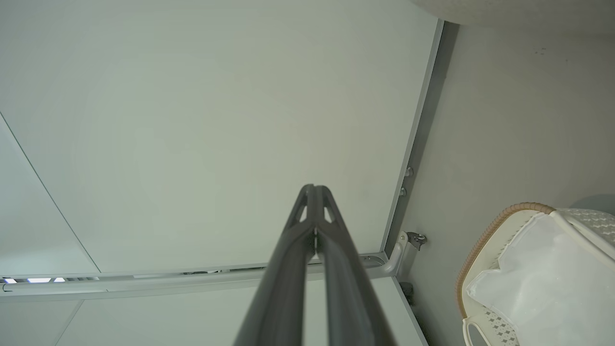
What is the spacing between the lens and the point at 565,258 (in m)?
0.356

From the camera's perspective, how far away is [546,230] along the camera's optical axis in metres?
0.361

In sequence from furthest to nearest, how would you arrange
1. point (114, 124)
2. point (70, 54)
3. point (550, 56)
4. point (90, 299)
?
1. point (90, 299)
2. point (114, 124)
3. point (70, 54)
4. point (550, 56)

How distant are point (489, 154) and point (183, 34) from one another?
2.580ft

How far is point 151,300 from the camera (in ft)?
2.565

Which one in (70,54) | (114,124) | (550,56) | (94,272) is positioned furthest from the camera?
(94,272)

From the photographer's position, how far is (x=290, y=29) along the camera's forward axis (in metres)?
0.578

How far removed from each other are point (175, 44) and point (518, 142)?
80.8 cm

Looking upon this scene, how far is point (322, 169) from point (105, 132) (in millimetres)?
638

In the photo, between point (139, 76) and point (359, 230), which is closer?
point (139, 76)

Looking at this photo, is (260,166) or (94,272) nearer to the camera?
(260,166)

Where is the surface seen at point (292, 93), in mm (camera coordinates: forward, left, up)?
(656, 40, 216)

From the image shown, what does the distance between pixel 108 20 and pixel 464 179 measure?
3.171ft

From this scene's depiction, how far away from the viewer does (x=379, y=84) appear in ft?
2.175

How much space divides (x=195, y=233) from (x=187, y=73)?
557mm

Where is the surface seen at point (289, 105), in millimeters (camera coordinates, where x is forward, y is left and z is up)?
(670, 52, 189)

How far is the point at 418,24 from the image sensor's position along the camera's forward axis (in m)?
0.592

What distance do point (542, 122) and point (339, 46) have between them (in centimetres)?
46.3

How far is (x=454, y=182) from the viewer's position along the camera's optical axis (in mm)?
668

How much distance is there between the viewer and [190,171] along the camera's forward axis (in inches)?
28.78

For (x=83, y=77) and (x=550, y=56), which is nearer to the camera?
(x=550, y=56)

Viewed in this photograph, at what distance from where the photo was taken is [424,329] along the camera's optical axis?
32.50 inches

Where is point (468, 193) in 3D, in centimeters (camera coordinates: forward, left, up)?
(61.6, -42.6, -5.8)
